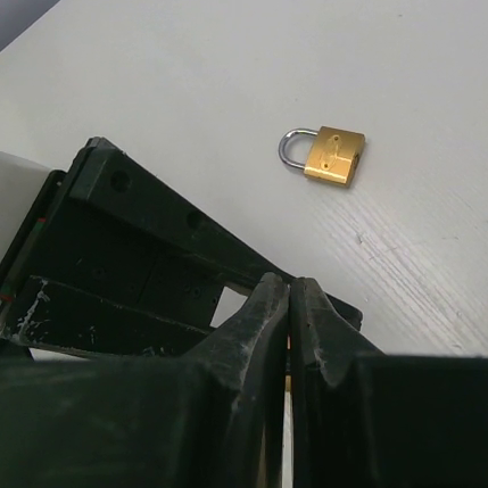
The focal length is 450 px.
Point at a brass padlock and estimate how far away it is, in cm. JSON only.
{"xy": [337, 148], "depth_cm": 37.3}
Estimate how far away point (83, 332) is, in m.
0.147
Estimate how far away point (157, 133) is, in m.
0.451
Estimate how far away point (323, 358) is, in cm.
7.6
